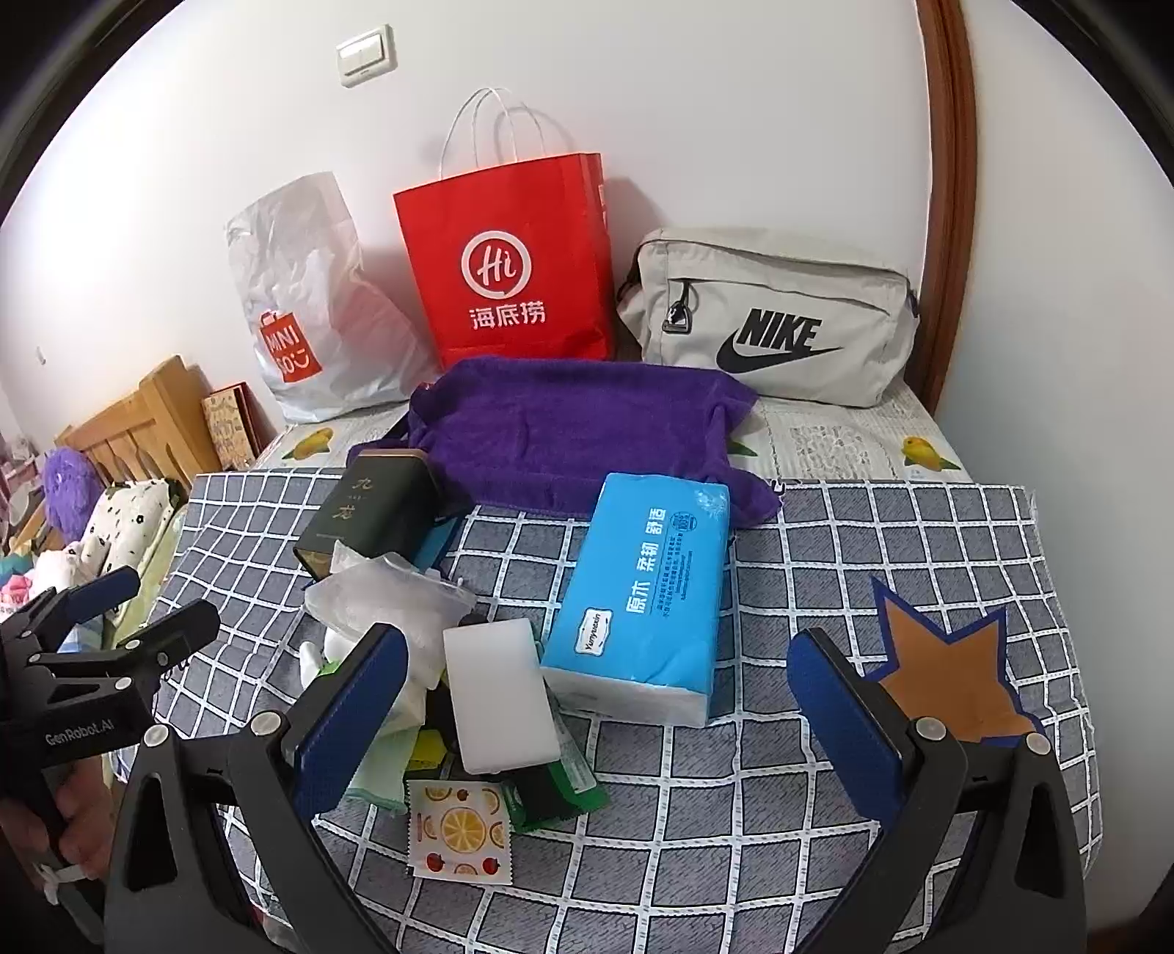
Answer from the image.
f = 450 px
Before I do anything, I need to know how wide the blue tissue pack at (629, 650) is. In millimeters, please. 84 mm
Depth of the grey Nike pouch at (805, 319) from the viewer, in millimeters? 423 mm
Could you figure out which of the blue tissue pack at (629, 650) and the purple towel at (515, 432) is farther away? the purple towel
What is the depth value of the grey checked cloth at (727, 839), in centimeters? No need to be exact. 18 cm
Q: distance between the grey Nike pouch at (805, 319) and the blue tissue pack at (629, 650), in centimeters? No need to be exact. 40 cm
